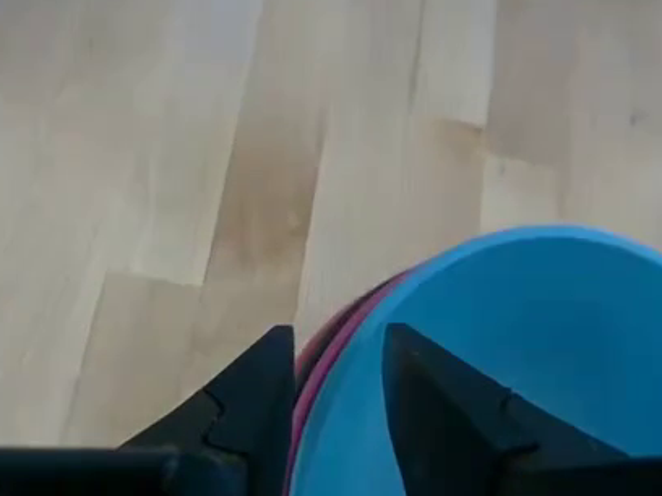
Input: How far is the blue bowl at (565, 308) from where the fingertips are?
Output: Around 0.095m to the blue bowl at (565, 308).
